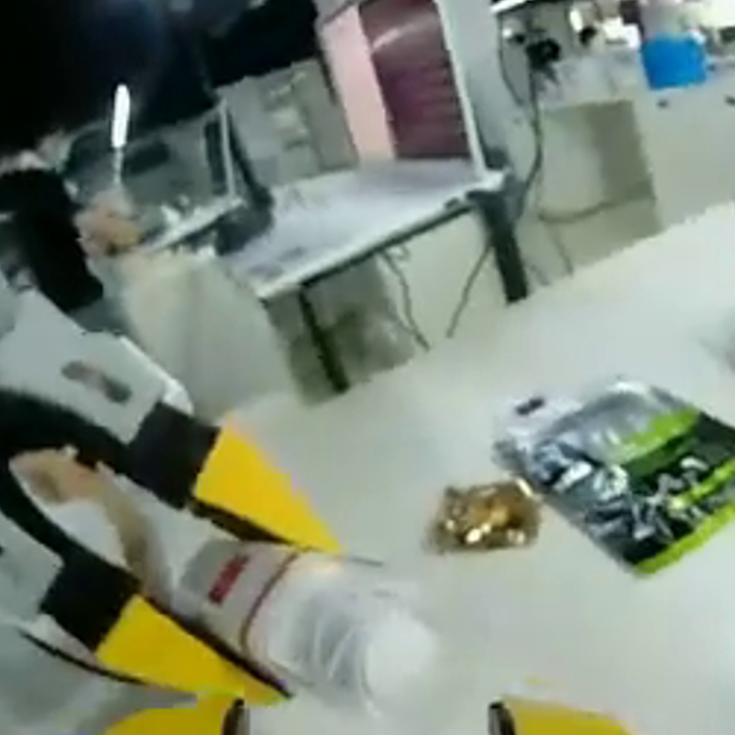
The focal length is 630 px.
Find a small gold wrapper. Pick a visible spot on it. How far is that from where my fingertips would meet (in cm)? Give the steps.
Where the fingertips would meet: pixel (425, 686), depth ≈ 12.8 cm
Small gold wrapper: pixel (480, 515), depth ≈ 35.6 cm
Forward = object depth - fingertip depth = 35.6 - 12.8 = 22.8 cm
Right of the fingertips ≈ 5.1 cm
Down from the fingertips ≈ -0.6 cm
Total distance = √(forward² + right² + down²) = √(22.8² + 5.1² + (-0.6)²) = 23.4 cm
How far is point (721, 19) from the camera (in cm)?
366.0
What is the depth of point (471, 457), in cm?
41.8
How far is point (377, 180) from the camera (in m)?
0.769
